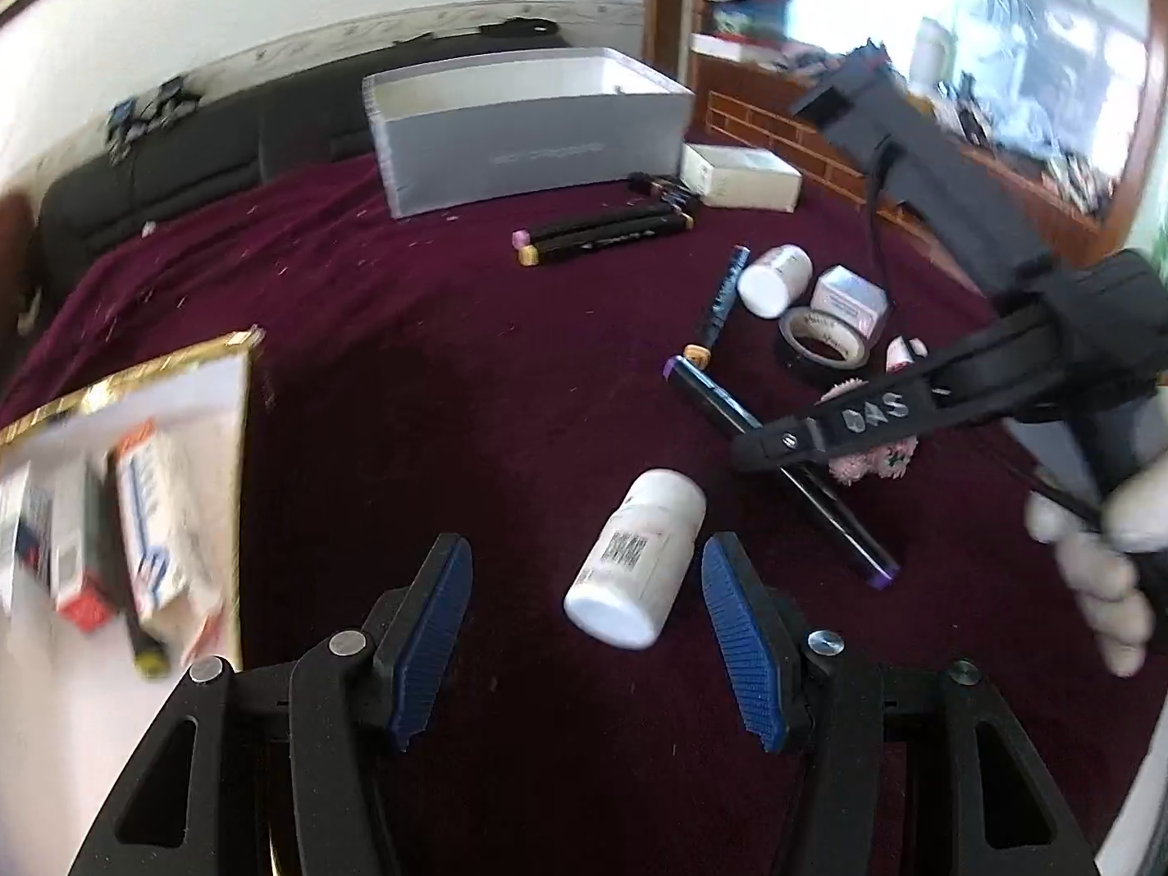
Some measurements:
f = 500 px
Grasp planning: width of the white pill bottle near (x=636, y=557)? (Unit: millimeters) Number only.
31
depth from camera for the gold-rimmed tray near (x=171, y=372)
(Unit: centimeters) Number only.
20.3
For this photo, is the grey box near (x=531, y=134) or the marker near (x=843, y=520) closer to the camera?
marker
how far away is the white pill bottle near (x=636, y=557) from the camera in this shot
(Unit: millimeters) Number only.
151
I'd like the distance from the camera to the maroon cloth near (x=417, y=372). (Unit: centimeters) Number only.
25.3
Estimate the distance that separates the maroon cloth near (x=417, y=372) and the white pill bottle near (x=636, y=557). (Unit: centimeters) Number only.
16.0
